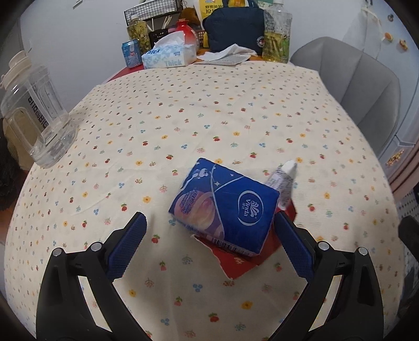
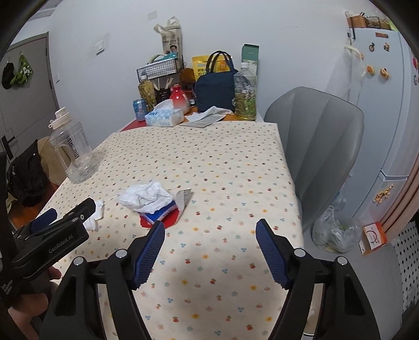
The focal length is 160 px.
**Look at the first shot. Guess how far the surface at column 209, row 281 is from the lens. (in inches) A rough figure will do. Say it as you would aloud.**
four inches

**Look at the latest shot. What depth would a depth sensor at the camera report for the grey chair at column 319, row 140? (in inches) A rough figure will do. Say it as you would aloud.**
twenty inches

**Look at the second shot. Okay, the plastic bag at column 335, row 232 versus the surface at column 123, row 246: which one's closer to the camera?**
the surface at column 123, row 246

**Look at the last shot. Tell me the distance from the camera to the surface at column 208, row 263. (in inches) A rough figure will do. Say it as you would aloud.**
eight inches

